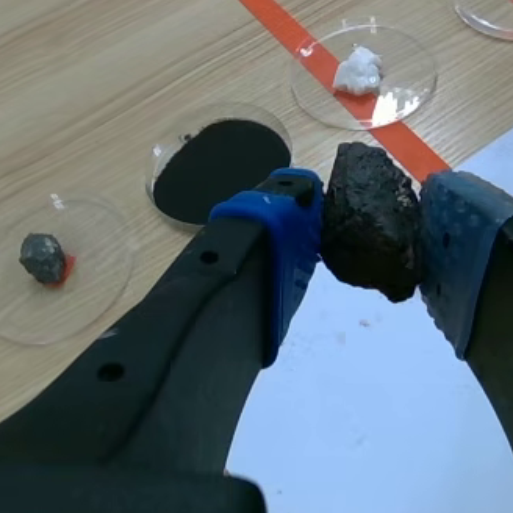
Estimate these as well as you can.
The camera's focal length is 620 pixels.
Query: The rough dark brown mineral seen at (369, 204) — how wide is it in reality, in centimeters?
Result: 2 cm
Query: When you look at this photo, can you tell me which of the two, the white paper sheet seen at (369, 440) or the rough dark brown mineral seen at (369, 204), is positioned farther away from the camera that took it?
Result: The white paper sheet
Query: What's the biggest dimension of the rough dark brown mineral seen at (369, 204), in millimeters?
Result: 35 mm
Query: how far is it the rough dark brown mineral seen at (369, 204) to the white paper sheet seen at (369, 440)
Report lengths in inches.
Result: 7 in
